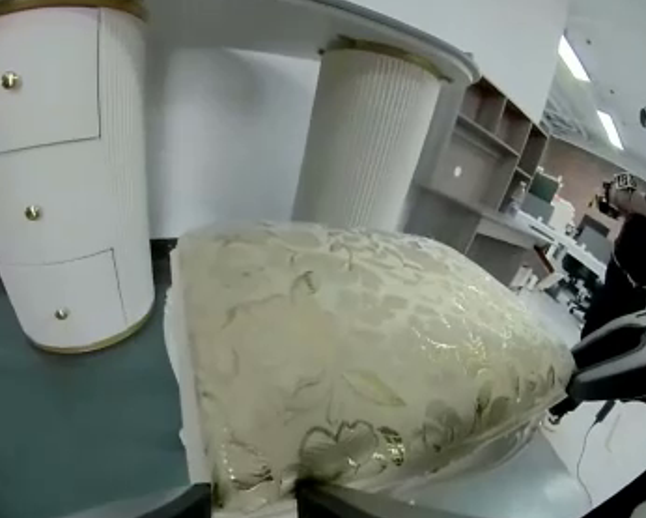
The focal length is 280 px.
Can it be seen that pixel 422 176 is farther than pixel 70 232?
Yes

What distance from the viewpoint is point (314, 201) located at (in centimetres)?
73.2

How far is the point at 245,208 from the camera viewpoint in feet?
3.46

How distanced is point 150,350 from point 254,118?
2.584 feet

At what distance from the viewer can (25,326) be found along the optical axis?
42.8 centimetres

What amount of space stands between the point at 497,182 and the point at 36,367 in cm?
210.2

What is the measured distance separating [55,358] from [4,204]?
372 mm

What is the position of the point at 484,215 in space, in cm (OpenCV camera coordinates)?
(61.4, -18.4, 109.2)

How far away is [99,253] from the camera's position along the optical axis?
1.565ft

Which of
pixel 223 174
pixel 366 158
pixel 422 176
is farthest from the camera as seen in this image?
pixel 422 176

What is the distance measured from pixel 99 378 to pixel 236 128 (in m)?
0.84

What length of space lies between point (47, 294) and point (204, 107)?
0.70 m

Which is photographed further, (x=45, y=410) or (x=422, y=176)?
(x=422, y=176)

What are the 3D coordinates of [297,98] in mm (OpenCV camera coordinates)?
(-64, -542, 951)

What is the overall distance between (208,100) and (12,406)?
0.98 m

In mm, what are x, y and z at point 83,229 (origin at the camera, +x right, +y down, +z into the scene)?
(-445, -88, 432)

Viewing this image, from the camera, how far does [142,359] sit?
0.53 meters

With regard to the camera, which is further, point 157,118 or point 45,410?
point 157,118

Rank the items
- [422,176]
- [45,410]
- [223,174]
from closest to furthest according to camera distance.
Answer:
[45,410], [223,174], [422,176]

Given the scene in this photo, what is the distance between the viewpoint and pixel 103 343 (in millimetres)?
526

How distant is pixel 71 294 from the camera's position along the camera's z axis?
44.6 centimetres

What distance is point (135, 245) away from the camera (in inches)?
22.38

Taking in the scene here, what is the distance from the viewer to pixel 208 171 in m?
0.92
